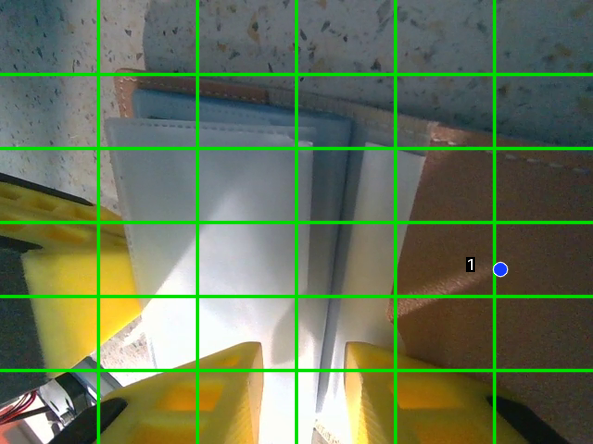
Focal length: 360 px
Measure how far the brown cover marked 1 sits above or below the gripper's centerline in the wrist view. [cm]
4 cm up.

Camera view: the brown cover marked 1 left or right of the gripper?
Right, as far as I can tell.

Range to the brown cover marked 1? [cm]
I'd say 6 cm.

